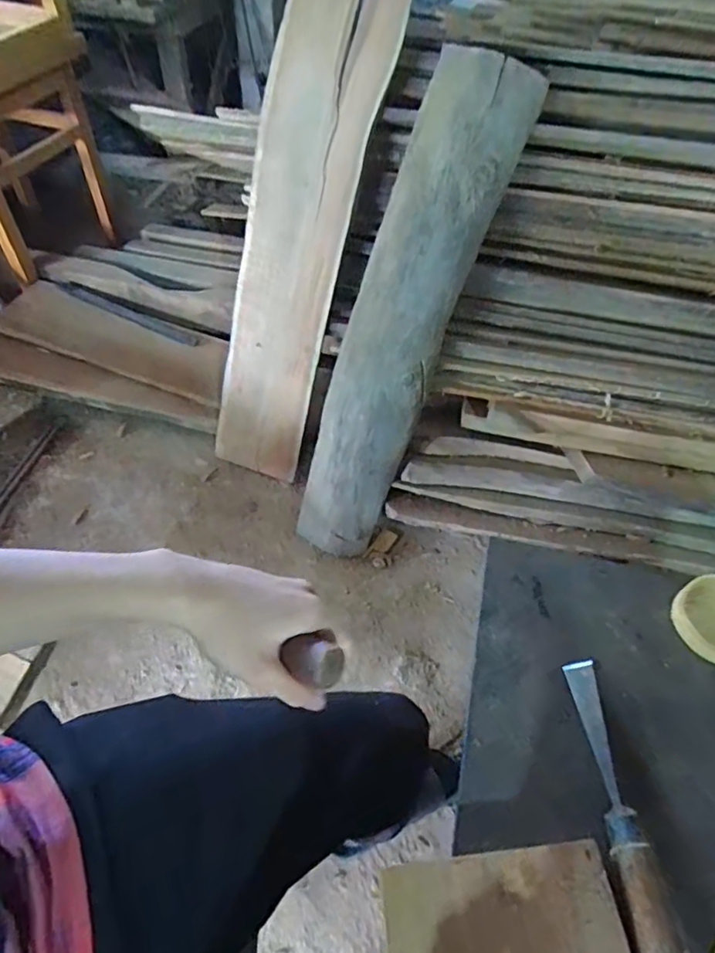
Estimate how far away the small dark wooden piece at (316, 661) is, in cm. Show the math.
Opposite edges: (279, 659), (345, 659)
Physical size ≈ 4.4 cm
Size in pixels = 345 - 279 = 66 px
Focal length ≈ 560 px
Distance = focal length * physical size / size in pixels = 560 * 4.4 / 66 = 37.3 cm
